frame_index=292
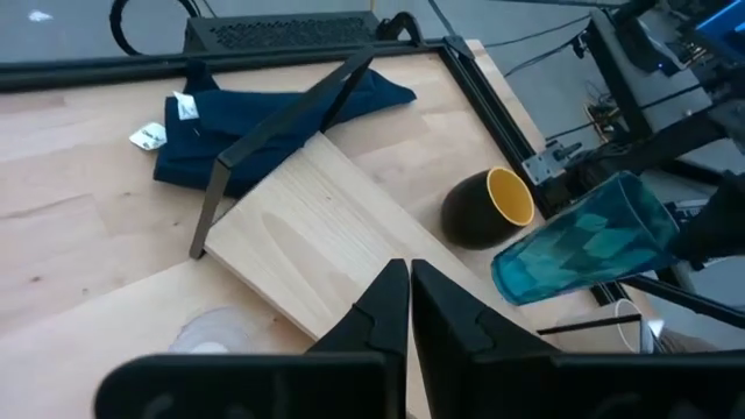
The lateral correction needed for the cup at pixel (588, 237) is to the right.
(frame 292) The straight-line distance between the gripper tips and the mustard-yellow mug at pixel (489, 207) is 0.394 m.
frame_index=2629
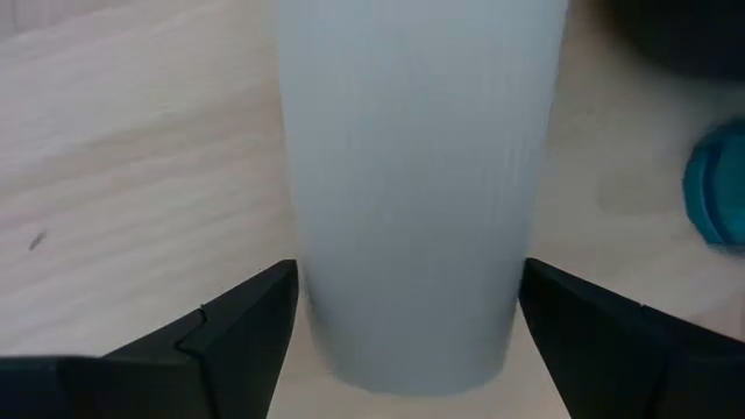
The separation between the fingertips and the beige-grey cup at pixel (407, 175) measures 0.039 m.
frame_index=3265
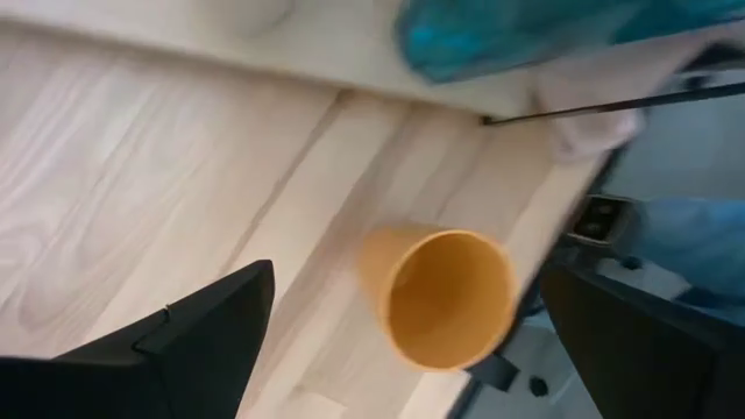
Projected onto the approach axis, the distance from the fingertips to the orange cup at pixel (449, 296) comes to 0.126 m.
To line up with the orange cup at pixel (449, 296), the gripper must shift right.
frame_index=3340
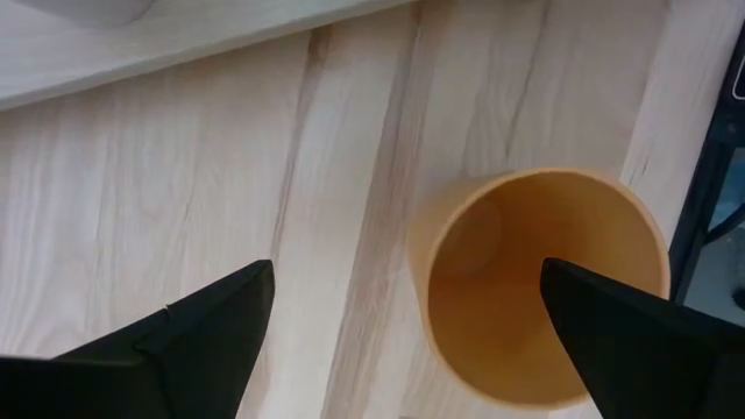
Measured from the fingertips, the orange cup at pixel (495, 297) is 0.094 m away.
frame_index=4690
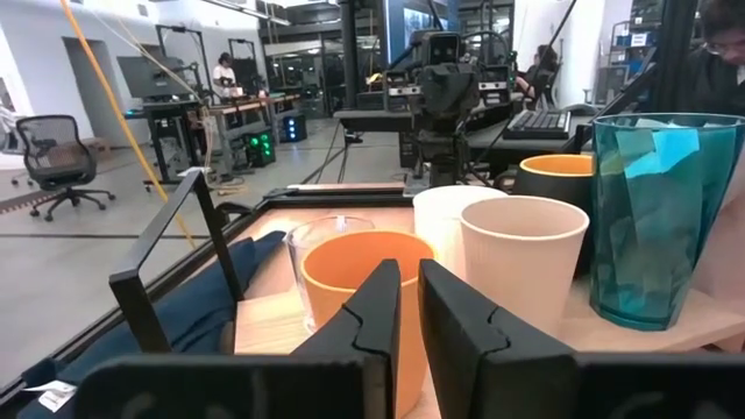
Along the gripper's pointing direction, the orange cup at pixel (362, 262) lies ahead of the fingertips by 0.135 m.
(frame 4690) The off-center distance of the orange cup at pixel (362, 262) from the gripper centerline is 0.020 m to the left.
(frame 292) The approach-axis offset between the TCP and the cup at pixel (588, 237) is 0.211 m.
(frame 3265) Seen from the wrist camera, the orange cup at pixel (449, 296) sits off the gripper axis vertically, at 0.085 m down.
